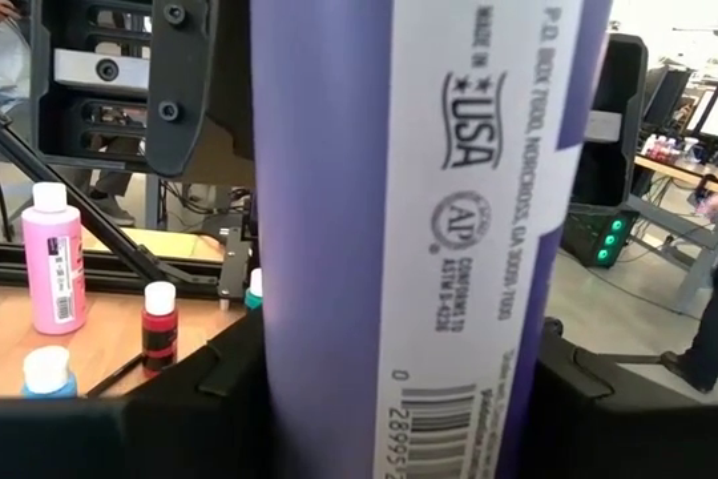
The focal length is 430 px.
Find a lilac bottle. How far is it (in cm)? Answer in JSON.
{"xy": [424, 95], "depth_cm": 4.6}
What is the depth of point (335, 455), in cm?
6.6
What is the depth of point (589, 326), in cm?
242.4
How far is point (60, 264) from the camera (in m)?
0.43
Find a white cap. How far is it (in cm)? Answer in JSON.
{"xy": [45, 361], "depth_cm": 30.8}
